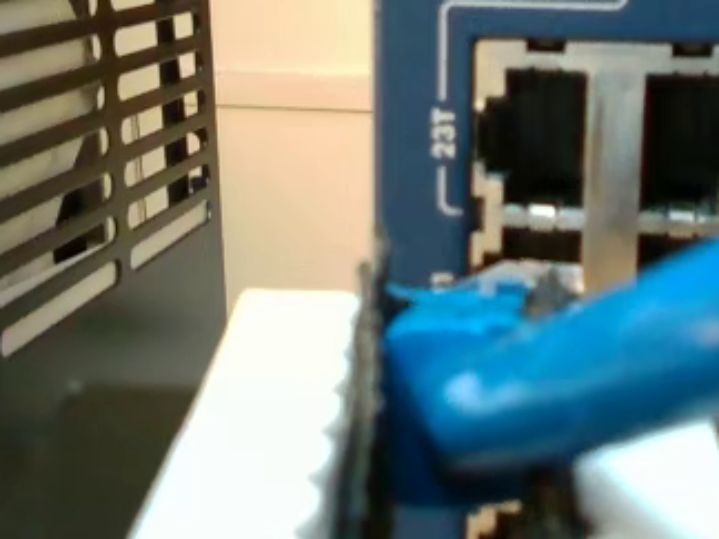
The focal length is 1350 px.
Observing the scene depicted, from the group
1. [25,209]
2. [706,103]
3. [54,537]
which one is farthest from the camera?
[25,209]

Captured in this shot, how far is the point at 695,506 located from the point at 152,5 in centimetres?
48.5

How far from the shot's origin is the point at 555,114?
0.135m

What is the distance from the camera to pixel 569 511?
0.264 ft

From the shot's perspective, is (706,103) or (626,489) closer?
(626,489)

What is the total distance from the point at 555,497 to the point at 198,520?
0.022 meters

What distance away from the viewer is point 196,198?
59.4 centimetres

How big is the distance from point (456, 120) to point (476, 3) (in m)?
0.012

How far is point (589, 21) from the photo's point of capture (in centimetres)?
13.1

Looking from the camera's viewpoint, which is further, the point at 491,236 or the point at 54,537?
the point at 491,236

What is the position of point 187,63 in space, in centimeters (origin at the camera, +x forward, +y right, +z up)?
(58.5, -7.1, 8.6)

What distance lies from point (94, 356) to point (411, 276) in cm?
36.8

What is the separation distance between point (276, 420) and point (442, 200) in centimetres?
5.1

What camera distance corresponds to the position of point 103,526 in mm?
80

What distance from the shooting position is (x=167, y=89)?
22.10 inches

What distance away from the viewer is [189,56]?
0.588 m

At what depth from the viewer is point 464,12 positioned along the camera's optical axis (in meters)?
0.134

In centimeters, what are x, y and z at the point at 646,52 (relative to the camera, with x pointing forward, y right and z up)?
(13.0, 2.8, 2.1)

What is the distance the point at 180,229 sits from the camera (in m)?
0.576

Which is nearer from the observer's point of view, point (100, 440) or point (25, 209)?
point (100, 440)

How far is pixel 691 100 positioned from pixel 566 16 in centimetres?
1.5

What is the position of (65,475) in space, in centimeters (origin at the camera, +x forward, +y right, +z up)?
(8.6, -1.8, -1.3)

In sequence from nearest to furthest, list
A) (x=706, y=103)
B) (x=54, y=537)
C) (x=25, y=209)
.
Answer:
(x=54, y=537) < (x=706, y=103) < (x=25, y=209)
